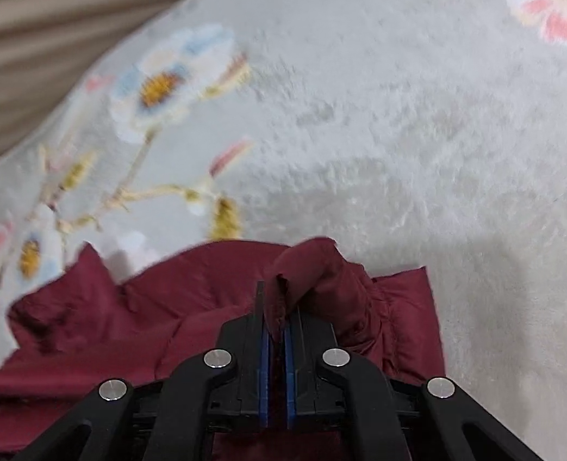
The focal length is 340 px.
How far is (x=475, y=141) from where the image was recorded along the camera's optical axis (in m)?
0.179

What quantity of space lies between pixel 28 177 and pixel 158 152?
0.370 m

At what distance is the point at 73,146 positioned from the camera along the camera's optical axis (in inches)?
14.85

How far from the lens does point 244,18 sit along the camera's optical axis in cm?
31.6

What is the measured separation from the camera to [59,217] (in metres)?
0.369

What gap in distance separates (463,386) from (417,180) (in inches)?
4.74

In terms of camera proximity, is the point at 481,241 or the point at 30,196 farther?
the point at 30,196

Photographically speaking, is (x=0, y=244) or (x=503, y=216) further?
(x=0, y=244)

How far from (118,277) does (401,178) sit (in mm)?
257

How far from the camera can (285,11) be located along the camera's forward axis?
0.974 ft

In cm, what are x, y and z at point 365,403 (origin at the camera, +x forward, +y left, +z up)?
(6.4, -1.8, -3.7)

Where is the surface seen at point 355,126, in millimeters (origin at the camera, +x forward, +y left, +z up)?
(226, -52, 73)

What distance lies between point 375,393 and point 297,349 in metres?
0.026

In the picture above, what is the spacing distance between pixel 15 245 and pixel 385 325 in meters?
0.565

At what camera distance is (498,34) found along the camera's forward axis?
0.631ft

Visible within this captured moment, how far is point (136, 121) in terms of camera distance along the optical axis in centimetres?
32.5

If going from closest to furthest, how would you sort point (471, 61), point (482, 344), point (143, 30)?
point (482, 344)
point (471, 61)
point (143, 30)

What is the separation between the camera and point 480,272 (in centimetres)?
15.2

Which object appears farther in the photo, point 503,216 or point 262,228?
point 262,228

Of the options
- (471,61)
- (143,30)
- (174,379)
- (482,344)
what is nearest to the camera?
(174,379)

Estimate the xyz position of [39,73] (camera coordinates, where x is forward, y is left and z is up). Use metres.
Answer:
(0.376, 0.382, 0.240)

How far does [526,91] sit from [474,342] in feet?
0.559

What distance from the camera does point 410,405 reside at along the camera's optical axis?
71mm
